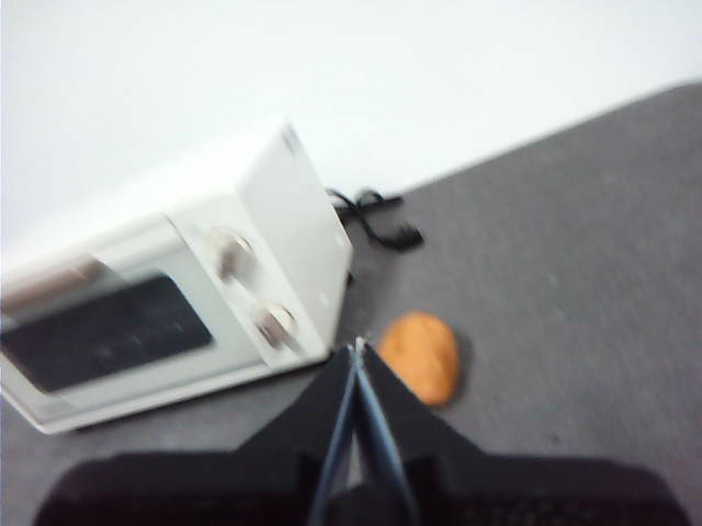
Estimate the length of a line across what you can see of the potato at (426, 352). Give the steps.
Real span ≈ 7.6 cm
Edges: (394, 320), (461, 388)
Span in pixels = √((461 − 394)² + (388 − 320)²) = 95 px
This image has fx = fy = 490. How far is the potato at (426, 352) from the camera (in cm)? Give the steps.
Distance = focal length × real span ÷ span in pixels = 490 × 7.6 ÷ 95 = 39.2 cm
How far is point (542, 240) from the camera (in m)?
0.52
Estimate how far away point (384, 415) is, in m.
0.09
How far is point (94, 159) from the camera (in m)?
0.80
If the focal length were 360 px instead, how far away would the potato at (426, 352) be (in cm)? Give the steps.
Distance = focal length × real span ÷ span in pixels = 360 × 7.6 ÷ 95 = 28.8 cm
